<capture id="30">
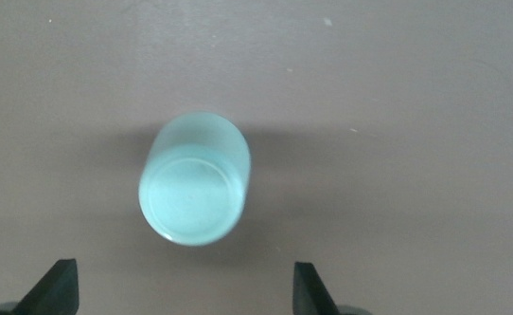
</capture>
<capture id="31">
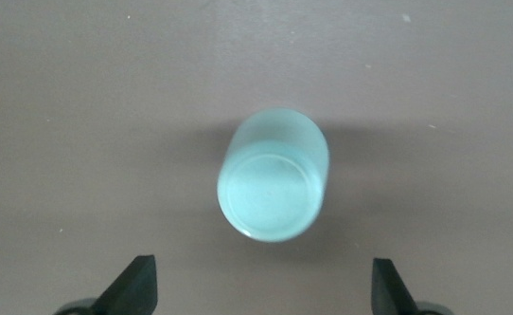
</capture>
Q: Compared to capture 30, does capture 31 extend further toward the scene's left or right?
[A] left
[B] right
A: A
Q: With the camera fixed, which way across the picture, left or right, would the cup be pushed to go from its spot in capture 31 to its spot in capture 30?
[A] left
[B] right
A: A
